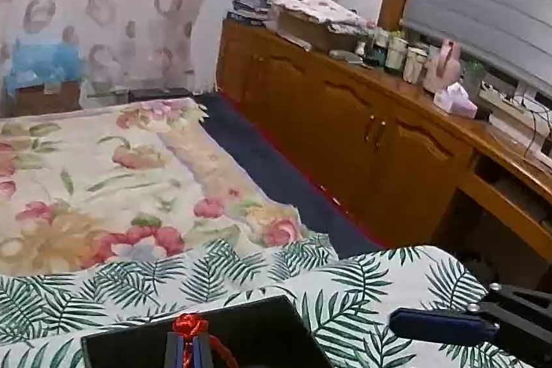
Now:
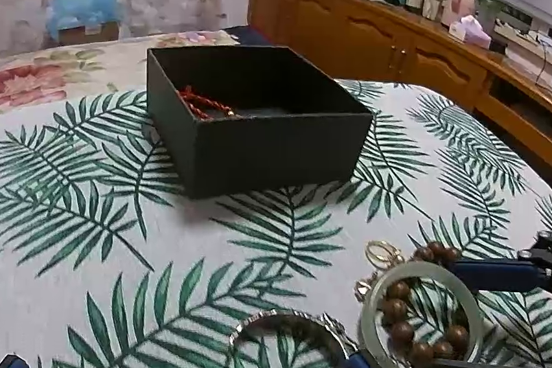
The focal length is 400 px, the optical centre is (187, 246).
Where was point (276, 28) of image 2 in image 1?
[245, 88]
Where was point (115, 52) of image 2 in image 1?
[72, 128]
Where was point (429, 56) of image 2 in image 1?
[410, 129]
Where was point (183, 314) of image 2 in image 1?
out of view
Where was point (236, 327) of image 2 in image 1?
out of view
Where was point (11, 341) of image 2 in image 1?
out of view
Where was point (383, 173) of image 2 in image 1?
out of view
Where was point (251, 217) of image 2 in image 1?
out of view
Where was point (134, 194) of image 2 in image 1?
out of view
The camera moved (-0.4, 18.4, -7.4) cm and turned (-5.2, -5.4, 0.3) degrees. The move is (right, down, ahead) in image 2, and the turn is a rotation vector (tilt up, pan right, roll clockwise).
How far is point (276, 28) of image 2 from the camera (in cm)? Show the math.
In image 1: (245, 88)
Lens distortion: too large to triangulate
Estimated depth ≈ 190.0 cm
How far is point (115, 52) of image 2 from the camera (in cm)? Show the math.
In image 1: (72, 128)
Lens distortion: too large to triangulate
Estimated depth ≈ 120.8 cm
